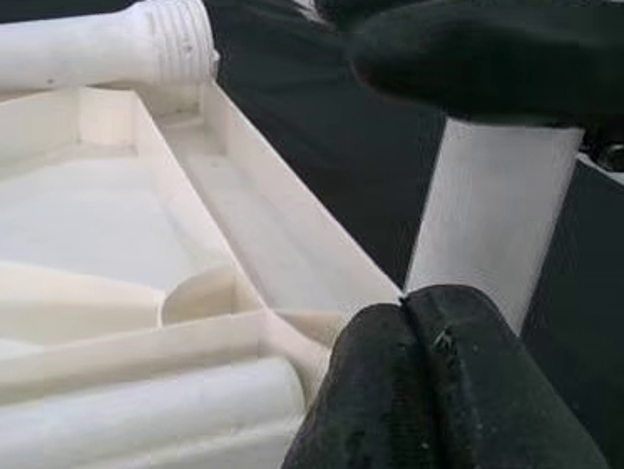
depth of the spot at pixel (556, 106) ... 14 cm
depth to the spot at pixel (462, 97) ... 13 cm
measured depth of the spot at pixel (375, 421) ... 7 cm
